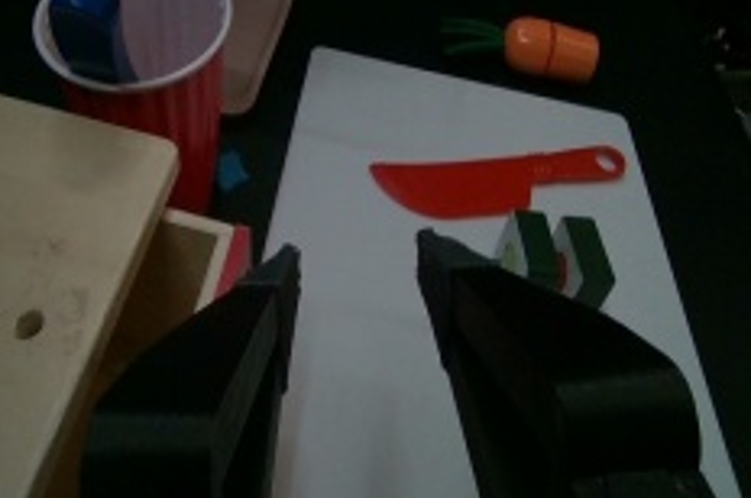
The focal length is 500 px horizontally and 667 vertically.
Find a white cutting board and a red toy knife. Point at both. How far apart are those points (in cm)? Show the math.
White cutting board: pixel (364, 137), depth: about 37.1 cm
Red toy knife: pixel (490, 179), depth: about 35.7 cm
Gap across the image: about 9.3 cm
Depth gap = 37.1 - 35.7 = 1.4 cm
Straight-line distance = sqrt(gap across the image^2 + depth gap^2) = sqrt(9.3^2 + 1.4^2) = 9.4 cm
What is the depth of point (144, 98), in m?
0.23
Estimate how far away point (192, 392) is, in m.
0.08
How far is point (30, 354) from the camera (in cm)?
15.4
